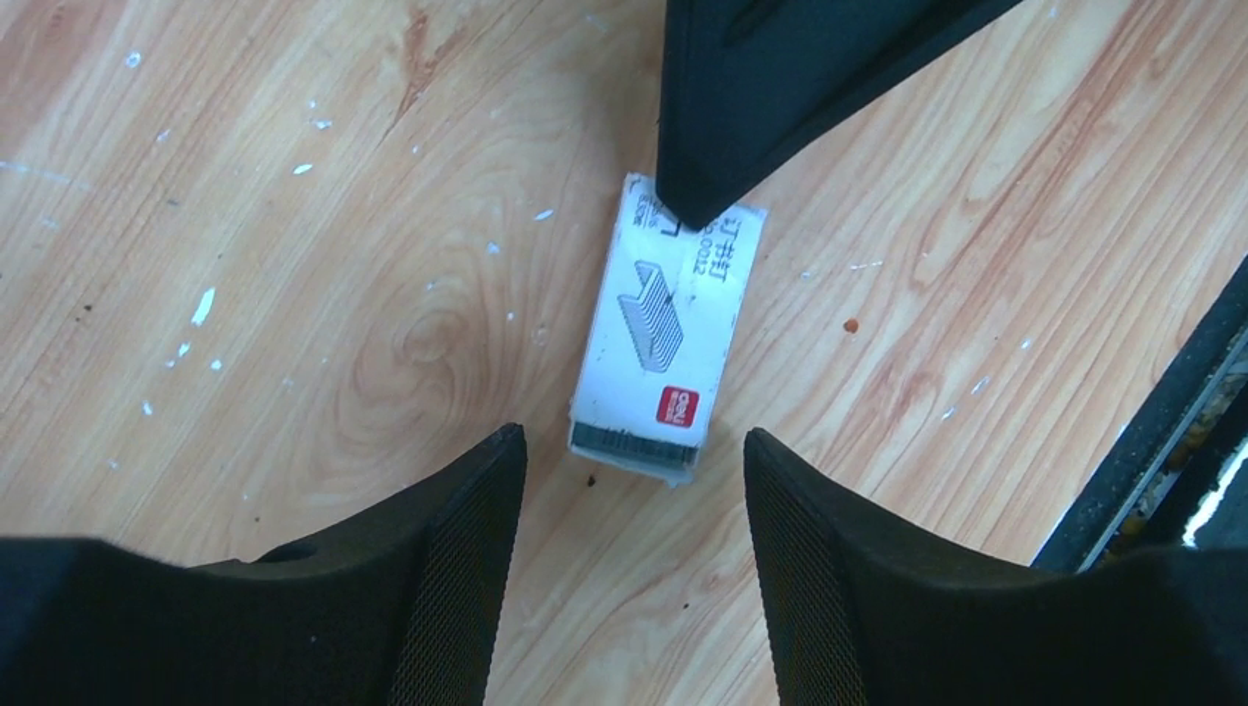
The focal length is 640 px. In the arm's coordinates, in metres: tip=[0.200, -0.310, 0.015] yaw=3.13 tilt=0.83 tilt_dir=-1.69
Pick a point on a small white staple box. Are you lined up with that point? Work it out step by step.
Small white staple box: pixel (677, 268)
Where the gripper would land if lowered vertically: (632, 438)
Gap right in the picture ≈ 0.008 m
Gap up in the picture ≈ 0.039 m
Picture right, in the arm's axes = (cos(yaw), sin(yaw)) = (cos(3.13), sin(3.13)) = (-1.000, 0.012)
Picture up, in the arm's axes = (-sin(yaw), cos(yaw)) = (-0.012, -1.000)
Move = gap right × picture right + gap up × picture up = 0.008 × (-1.000, 0.012) + 0.039 × (-0.012, -1.000) = (-0.008, -0.039) m
Target = tip + move = (0.200, -0.310) + (-0.008, -0.039) = (0.192, -0.349) m
Distance to move = √((-0.008)² + (-0.039)²) = 0.040 m
Lined up (within 0.02 m)? 0.040 ≥ 0.02, so no
